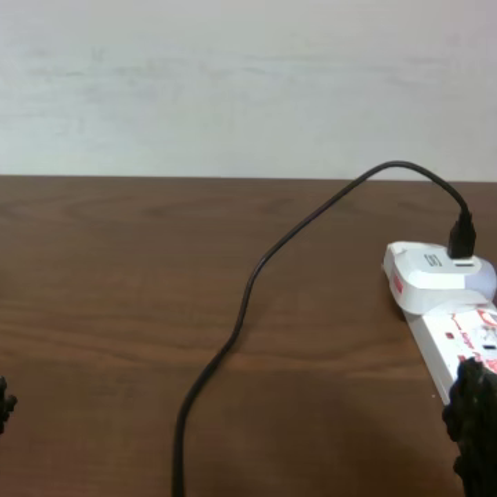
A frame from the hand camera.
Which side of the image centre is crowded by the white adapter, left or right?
right
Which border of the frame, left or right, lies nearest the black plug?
right
